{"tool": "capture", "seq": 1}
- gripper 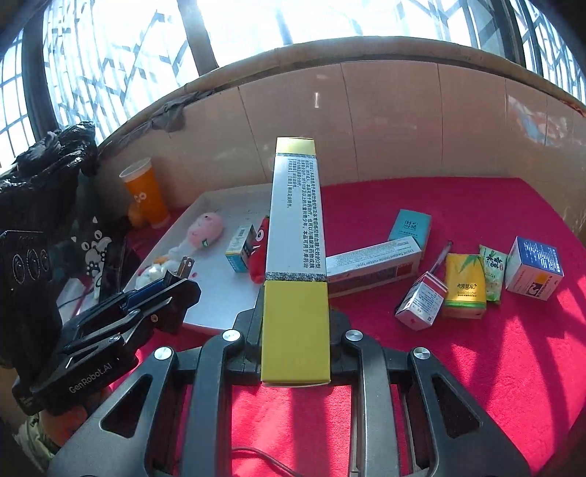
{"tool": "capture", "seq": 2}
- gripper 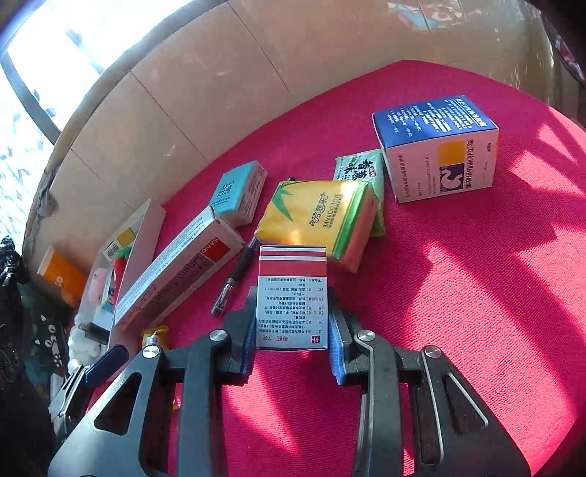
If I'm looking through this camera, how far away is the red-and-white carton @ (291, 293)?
The picture puts the red-and-white carton @ (291, 293) at a depth of 98 mm.

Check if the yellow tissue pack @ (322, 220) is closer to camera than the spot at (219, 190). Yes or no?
yes

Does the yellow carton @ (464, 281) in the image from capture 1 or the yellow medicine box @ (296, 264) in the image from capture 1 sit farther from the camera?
Between the yellow carton @ (464, 281) in the image from capture 1 and the yellow medicine box @ (296, 264) in the image from capture 1, the object deeper in the scene is the yellow carton.

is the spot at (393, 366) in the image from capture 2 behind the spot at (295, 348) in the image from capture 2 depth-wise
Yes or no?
no

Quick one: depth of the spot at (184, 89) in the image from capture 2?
Looking through the camera, the spot at (184, 89) in the image from capture 2 is about 288 mm away.

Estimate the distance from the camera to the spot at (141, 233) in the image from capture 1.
The z-distance from the camera to the spot at (141, 233) in the image from capture 1 is 513 mm.

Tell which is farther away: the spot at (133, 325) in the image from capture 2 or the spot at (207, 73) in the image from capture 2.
Looking at the spot at (133, 325) in the image from capture 2 and the spot at (207, 73) in the image from capture 2, the one further back is the spot at (207, 73) in the image from capture 2.

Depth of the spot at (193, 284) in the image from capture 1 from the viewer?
From the lens, the spot at (193, 284) in the image from capture 1 is about 144 mm away.

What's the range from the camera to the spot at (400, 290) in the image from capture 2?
The distance from the camera to the spot at (400, 290) in the image from capture 2 comes out to 117 mm.

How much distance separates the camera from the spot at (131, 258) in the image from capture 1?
The distance between the lens and the spot at (131, 258) in the image from capture 1 is 390 mm.

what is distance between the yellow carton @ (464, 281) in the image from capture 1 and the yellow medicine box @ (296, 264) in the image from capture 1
Straight-line distance, the yellow carton @ (464, 281) in the image from capture 1 to the yellow medicine box @ (296, 264) in the image from capture 1: 217 mm.

